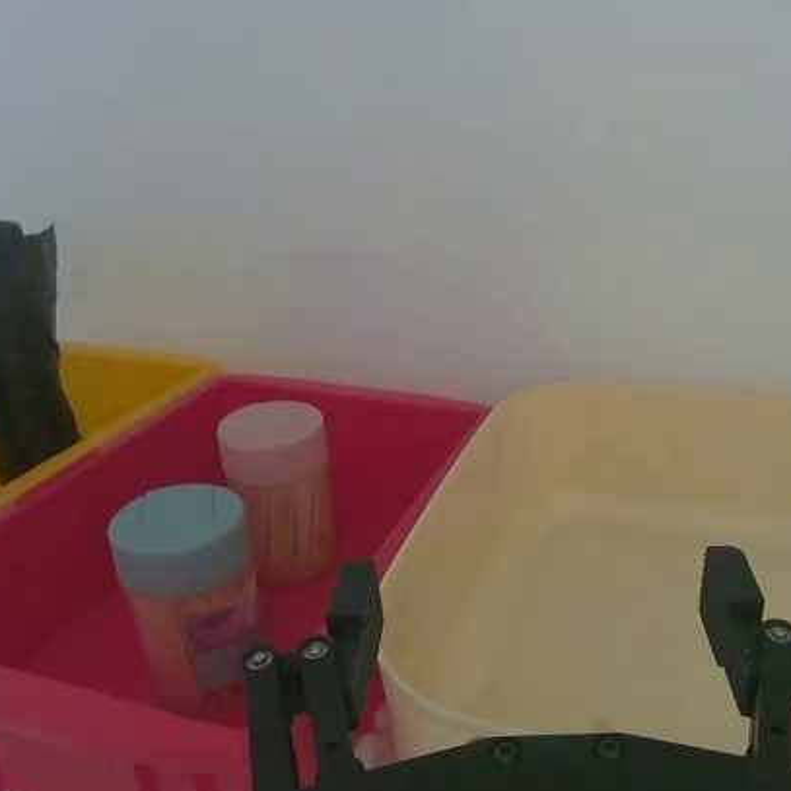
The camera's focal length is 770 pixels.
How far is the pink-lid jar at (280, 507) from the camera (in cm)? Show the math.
Actual span ≈ 8.6 cm
Endpoints: (268, 403), (288, 577)
Span in pixels = √((288 − 268)² + (577 − 403)²) = 175 px
Distance from the camera = focal length × actual span ÷ span in pixels = 770 × 8.6 ÷ 175 = 37.8 cm
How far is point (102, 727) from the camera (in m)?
0.220
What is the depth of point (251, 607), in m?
0.304
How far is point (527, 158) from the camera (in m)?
0.383
